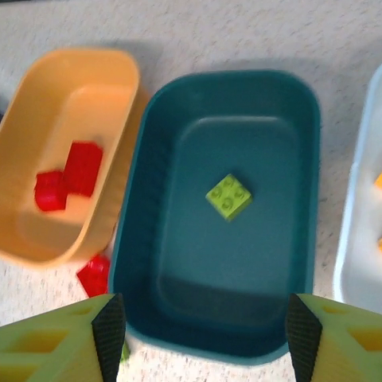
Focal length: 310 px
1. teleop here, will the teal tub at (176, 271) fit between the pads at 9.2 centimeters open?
No
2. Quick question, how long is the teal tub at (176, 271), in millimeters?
244 millimeters
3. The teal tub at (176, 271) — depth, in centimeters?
31.4 centimeters
